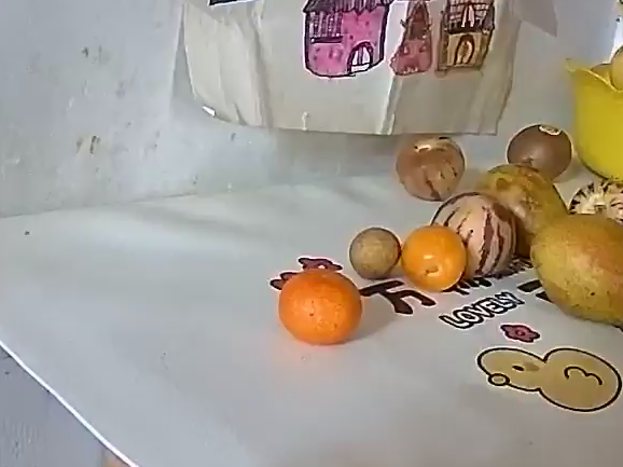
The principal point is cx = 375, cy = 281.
[request] Give me the signed offset of the striped melon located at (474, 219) from the camera along each of the axes x right, y forward, z up, in m.
[reply] (0.052, 0.422, 0.040)
